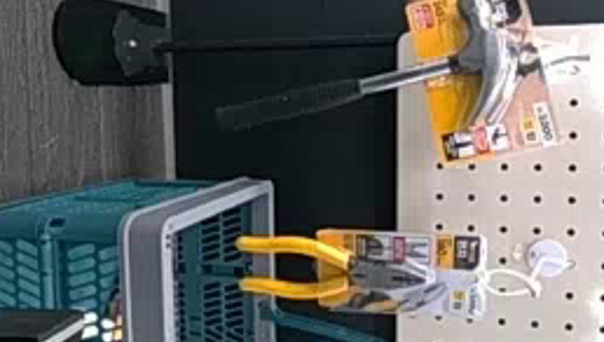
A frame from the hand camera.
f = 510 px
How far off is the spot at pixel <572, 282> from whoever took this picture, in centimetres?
Roughly 45.2 centimetres.
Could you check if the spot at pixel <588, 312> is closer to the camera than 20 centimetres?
no
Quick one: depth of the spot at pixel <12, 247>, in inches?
About 13.4 inches.
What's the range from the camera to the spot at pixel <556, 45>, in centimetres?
Around 43.7 centimetres.
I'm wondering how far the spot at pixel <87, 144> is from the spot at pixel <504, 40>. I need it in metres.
Looks like 0.367 metres.
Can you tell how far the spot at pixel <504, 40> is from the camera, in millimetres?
Looks like 370 millimetres.
